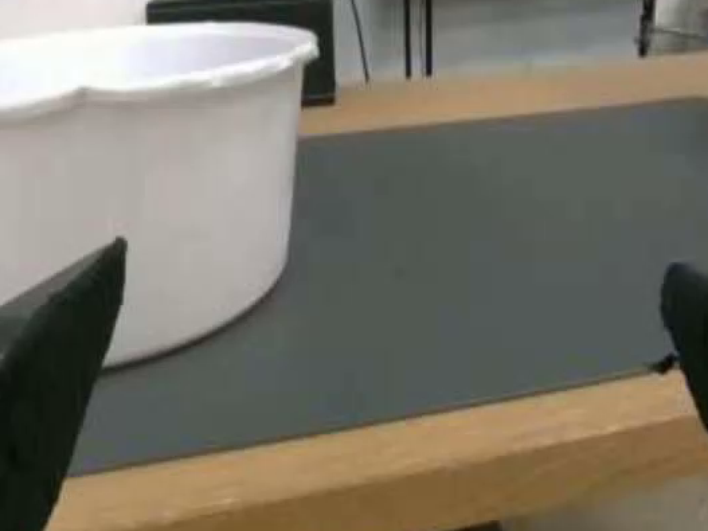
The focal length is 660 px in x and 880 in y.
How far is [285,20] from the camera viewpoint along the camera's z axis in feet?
2.35

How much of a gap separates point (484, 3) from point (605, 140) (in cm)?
274.6

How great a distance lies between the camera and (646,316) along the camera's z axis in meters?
0.32

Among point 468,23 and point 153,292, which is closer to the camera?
point 153,292

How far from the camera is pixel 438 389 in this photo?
0.897ft

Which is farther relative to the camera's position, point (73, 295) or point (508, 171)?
point (508, 171)

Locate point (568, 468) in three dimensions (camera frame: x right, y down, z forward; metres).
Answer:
(0.085, 0.060, 0.255)

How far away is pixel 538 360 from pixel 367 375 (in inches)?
2.99

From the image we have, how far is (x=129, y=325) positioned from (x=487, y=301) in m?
0.17

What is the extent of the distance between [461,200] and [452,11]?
2830 mm

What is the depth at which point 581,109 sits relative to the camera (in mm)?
670

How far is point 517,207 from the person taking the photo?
1.442ft

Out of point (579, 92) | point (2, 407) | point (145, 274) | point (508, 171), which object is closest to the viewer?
point (2, 407)

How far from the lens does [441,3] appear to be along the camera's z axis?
10.044ft

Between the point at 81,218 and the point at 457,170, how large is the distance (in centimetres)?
32.2

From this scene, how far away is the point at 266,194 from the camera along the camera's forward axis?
0.31 m

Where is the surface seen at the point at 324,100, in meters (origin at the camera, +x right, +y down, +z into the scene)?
(-0.033, -0.142, 0.745)

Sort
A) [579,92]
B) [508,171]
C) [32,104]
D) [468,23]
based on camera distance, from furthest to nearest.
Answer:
[468,23] → [579,92] → [508,171] → [32,104]

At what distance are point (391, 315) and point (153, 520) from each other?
0.14 meters

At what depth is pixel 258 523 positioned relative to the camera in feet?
0.77

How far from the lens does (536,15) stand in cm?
321.7

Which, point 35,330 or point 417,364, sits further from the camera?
point 417,364

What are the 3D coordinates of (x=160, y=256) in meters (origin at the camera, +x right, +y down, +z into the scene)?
(-0.082, -0.003, 0.277)
